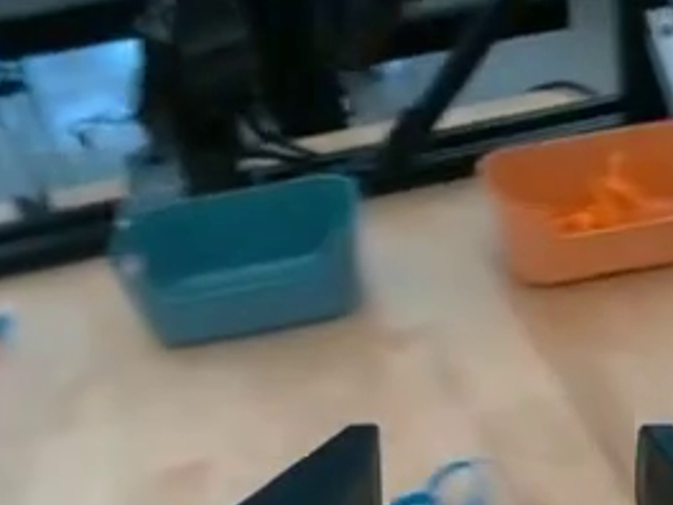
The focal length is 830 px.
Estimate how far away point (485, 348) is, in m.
0.474
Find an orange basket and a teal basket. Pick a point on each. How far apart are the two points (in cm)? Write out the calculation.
Orange basket: at (615, 197), depth ≈ 56.9 cm
Teal basket: at (235, 261), depth ≈ 58.0 cm
Difference across the image ≈ 26.7 cm
Depth difference = 58.0 − 56.9 = 1.1 cm
Total distance = √(difference across the image² + depth difference²) = √(26.7² + 1.1²) = 26.7 cm
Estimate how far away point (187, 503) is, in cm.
39.9
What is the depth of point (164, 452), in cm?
43.4
